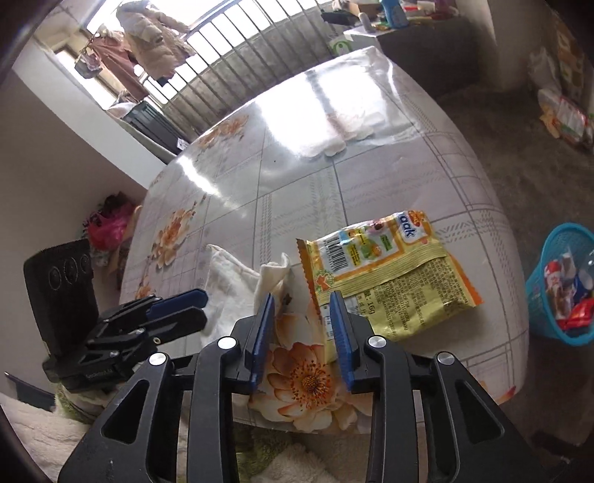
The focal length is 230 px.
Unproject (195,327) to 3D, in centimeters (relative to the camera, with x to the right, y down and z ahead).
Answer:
(-8.9, 6.8, 16.4)

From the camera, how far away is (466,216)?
0.15 m

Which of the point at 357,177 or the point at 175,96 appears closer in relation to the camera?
the point at 357,177

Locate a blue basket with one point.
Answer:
(565, 286)

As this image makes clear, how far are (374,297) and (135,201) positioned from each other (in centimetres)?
146.3

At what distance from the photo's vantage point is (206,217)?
335mm

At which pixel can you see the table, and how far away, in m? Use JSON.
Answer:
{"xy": [333, 177], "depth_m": 0.235}

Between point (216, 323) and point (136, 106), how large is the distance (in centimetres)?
193.0

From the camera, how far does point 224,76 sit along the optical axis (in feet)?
5.73

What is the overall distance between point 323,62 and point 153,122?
1660 mm

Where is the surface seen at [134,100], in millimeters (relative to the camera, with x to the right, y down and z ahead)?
(-1385, -1182, 1188)

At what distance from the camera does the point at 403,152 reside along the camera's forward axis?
203 mm

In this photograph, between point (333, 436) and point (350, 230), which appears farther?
point (350, 230)

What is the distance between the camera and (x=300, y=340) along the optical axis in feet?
0.56

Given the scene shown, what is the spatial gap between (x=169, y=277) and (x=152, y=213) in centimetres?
28.9

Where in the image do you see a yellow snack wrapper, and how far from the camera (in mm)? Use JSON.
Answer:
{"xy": [386, 275], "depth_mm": 157}

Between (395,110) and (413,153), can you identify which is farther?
(395,110)

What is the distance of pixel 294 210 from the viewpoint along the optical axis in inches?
9.54

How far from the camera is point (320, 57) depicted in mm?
1669

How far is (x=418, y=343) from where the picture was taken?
0.428 ft
